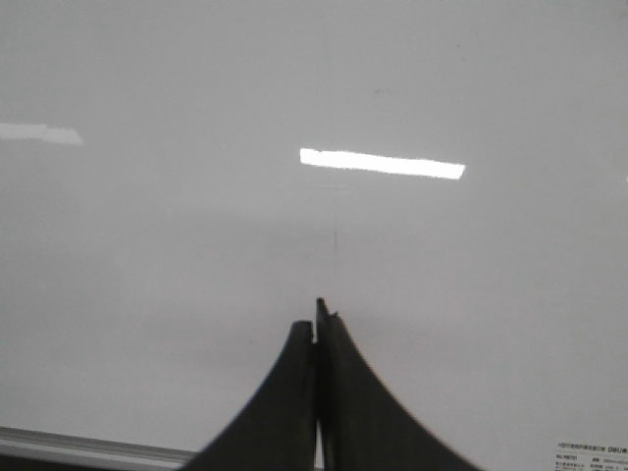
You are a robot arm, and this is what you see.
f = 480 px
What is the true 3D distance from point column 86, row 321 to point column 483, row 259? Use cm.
26.5 cm

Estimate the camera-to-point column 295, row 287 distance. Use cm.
31.8 cm

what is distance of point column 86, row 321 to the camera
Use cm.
32.9 cm

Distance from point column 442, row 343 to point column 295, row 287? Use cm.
10.2 cm

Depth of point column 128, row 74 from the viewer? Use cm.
31.5 cm

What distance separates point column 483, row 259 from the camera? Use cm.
30.8 cm

